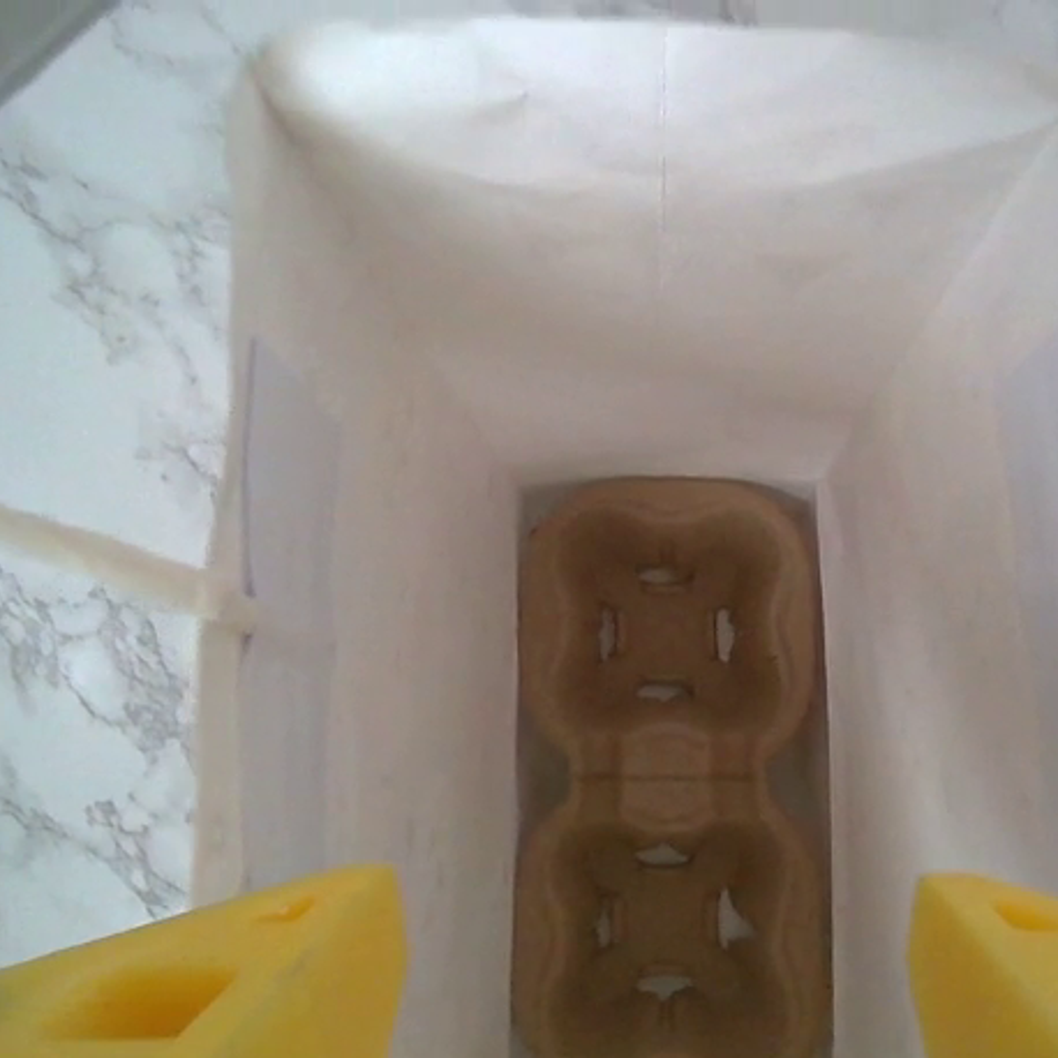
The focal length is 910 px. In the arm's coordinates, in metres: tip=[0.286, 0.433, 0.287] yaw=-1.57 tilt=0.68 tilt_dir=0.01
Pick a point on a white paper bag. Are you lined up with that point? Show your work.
White paper bag: pixel (823, 266)
Where the gripper would land, going straight down: (667, 811)
Error right in the image ≈ 0.031 m
Error up in the image ≈ 0.106 m
Image right, in the arm's axes = (cos(yaw), sin(yaw)) = (cos(-1.57), sin(-1.57)) = (0.001, -1.000)
Image up, in the arm's axes = (-sin(yaw), cos(yaw)) = (1.000, 0.001)
Move = error right × image right + error up × image up = 0.031 × (0.001, -1.000) + 0.106 × (1.000, 0.001) = (0.106, -0.031) m
Goal = tip + move = (0.286, 0.433) + (0.106, -0.031) = (0.392, 0.402) m
Distance to move = √(0.106² + (-0.031)²) = 0.110 m
Lined up (within 0.02 m)? 0.110 ≥ 0.02, so no
